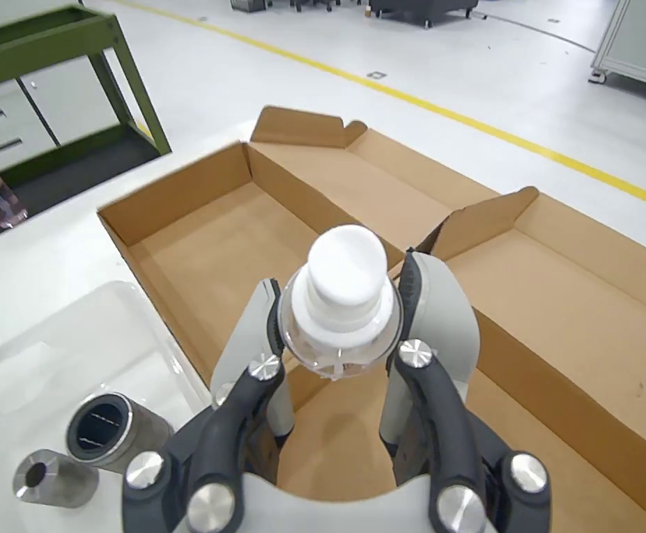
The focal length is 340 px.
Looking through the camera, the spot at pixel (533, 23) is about 139in away.
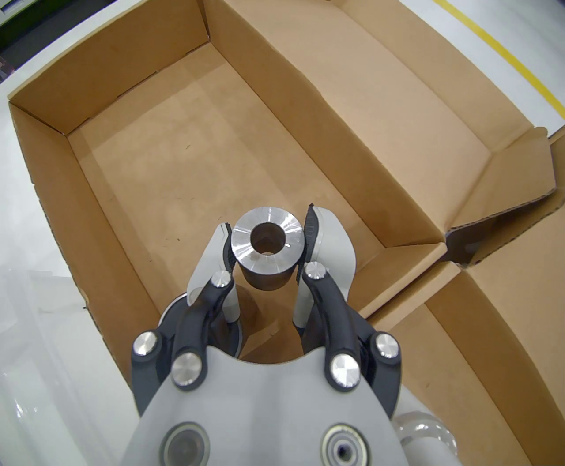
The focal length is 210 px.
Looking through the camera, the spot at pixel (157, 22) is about 8in away.
